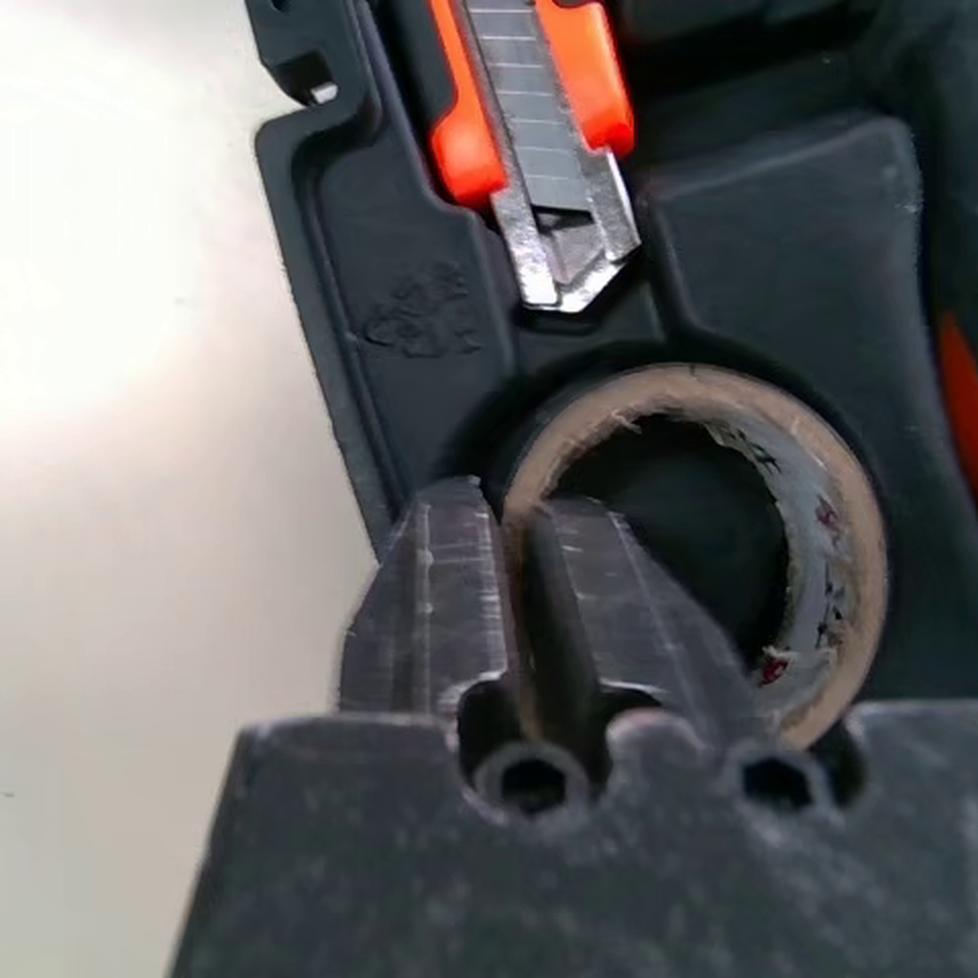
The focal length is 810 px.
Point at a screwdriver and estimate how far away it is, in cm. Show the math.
Pixel: (520, 90)
Opposite edges: (436, 169), (632, 121)
Span in the image = sqrt((632 - 436)^2 + (169 - 121)^2) = 202 px
Actual span: about 2.7 cm
Depth = focal length * actual span / span in the image = 810 * 2.7 / 202 = 10.8 cm
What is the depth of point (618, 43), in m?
0.111
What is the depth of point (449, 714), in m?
0.061
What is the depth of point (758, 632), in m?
0.107
